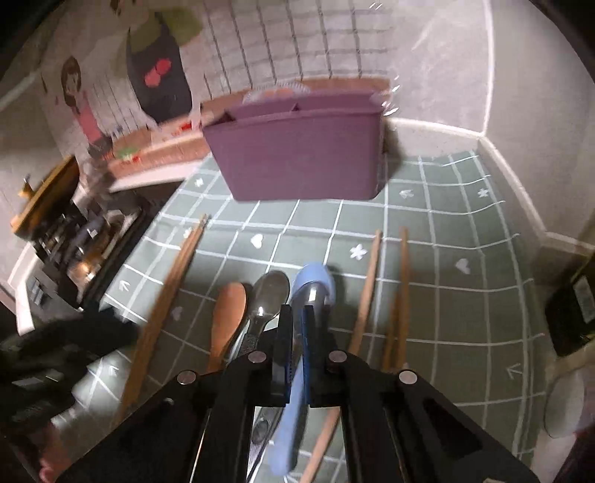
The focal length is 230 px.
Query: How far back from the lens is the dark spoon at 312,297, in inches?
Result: 6.7 inches
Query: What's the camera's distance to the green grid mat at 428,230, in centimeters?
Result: 19.9 centimeters
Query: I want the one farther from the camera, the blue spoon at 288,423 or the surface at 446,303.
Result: The surface at 446,303
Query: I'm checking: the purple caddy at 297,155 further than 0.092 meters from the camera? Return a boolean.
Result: True
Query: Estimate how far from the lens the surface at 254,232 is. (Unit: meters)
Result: 0.241 meters
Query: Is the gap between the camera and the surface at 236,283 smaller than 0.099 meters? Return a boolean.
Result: False
